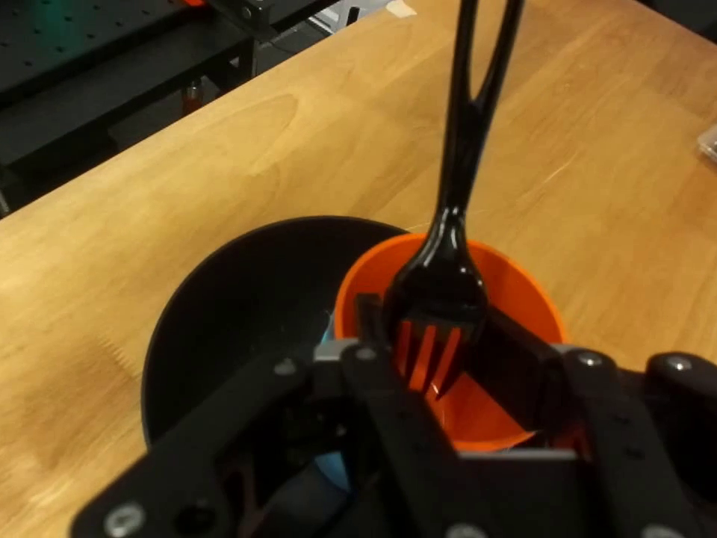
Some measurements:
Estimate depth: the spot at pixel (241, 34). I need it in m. Close to 0.44 meters.
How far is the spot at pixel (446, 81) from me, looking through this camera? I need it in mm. It's about 468 millimeters away.
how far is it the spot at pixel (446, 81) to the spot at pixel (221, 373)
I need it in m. Roughly 0.32 meters in a straight line.
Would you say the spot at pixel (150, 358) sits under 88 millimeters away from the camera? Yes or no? no
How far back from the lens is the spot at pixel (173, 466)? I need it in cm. Roughly 9 centimeters.
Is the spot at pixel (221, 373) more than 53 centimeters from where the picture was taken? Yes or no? no
